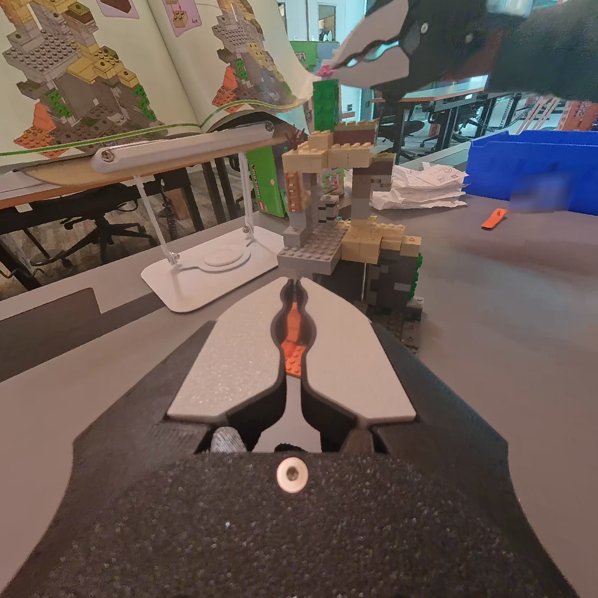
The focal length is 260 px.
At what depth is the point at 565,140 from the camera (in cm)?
53.7

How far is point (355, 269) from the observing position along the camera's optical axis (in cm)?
28.1

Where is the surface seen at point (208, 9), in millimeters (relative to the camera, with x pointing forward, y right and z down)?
(265, -94, -301)

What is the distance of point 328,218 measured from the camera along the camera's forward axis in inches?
9.83

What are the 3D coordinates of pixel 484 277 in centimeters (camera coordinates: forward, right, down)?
(32.7, 23.7, -2.8)

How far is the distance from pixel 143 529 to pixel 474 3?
0.32 meters

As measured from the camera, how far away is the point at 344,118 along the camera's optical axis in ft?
6.04

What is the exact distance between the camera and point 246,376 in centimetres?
7.3

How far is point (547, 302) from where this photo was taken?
0.929ft

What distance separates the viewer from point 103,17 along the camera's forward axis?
236 millimetres

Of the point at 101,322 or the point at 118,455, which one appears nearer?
the point at 118,455

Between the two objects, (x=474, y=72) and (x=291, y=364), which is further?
(x=474, y=72)

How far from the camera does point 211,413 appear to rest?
63mm

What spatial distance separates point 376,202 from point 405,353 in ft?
1.59

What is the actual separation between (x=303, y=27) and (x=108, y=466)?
622.3 cm

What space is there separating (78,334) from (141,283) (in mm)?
107

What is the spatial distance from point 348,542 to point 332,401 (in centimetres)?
2.9

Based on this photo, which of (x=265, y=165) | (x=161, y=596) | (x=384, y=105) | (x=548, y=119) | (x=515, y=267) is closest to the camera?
(x=161, y=596)

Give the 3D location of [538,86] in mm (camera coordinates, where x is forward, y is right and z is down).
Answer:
(266, 249, -221)

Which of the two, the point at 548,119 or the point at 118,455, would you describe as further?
the point at 548,119

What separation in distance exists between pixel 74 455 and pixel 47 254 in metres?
2.70

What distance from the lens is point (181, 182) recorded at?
1.52 metres

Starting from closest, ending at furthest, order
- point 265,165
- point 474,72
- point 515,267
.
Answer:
1. point 474,72
2. point 515,267
3. point 265,165
